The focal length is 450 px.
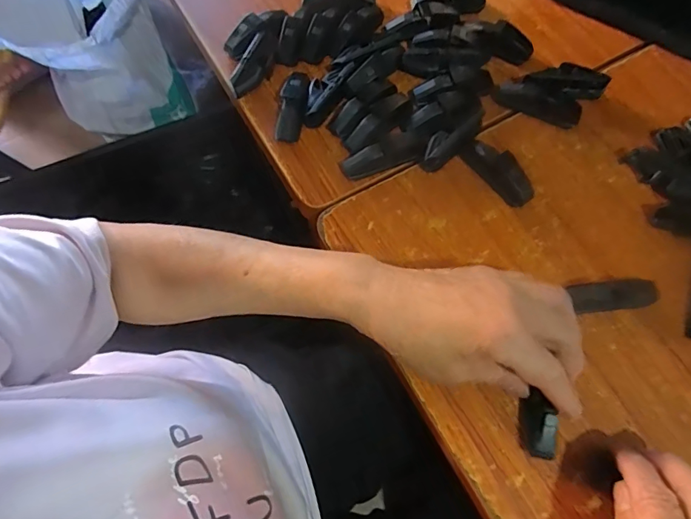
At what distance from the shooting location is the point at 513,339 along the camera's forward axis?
262mm

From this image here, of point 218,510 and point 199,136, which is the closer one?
point 218,510

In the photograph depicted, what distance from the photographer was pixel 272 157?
0.39 meters

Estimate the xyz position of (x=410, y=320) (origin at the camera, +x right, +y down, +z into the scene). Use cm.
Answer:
(3.9, 3.7, 27.5)

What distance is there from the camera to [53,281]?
0.26 metres

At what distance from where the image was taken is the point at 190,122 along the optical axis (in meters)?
0.76

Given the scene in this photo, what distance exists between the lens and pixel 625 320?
33.9 cm

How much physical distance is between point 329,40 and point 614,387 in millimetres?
377

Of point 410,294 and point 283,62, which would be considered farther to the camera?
point 283,62

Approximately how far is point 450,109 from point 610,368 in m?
0.24

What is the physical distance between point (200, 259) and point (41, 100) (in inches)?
45.30

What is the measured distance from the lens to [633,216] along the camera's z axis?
37.6cm

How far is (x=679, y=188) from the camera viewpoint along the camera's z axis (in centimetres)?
36.7

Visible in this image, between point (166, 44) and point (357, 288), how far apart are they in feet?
2.42

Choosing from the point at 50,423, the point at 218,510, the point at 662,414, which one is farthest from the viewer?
the point at 662,414

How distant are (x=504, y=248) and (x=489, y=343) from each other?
0.402 feet

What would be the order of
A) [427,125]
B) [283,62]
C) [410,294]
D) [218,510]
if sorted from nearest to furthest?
[218,510] < [410,294] < [427,125] < [283,62]

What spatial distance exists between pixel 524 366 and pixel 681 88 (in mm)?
344

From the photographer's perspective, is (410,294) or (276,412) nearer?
(410,294)

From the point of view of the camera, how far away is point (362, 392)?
449mm

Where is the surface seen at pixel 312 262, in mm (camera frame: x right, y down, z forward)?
(-22, 2, 303)

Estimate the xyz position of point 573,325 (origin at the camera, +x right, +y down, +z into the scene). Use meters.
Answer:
(0.147, 0.043, 0.291)

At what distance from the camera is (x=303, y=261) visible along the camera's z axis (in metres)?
0.30
